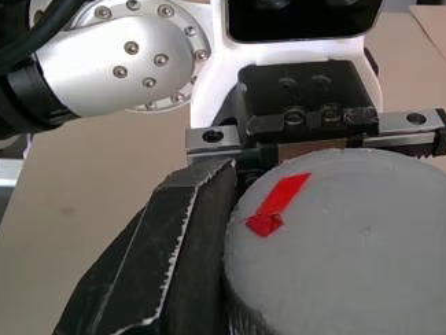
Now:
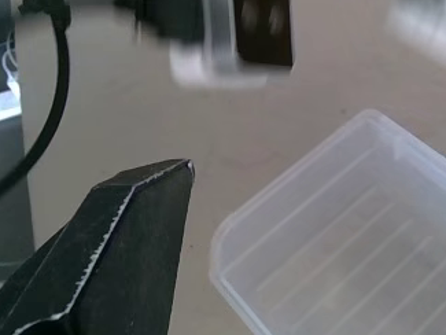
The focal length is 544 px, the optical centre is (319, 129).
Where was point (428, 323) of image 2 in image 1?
out of view
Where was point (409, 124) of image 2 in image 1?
out of view
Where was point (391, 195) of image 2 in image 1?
out of view
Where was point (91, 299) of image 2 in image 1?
on the gripper
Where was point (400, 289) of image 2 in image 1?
out of view
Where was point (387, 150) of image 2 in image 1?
out of view
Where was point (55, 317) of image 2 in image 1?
on the gripper
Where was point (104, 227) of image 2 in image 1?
on the gripper
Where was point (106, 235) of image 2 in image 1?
on the gripper
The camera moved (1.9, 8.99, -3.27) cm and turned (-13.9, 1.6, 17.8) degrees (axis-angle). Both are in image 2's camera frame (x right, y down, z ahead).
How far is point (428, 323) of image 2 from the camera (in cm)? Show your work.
Same point in image 1: out of view, so can't triangulate
Estimated depth ≈ 23.2 cm
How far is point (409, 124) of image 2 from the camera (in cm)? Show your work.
Same point in image 1: out of view, so can't triangulate
Estimated depth ≈ 30.1 cm
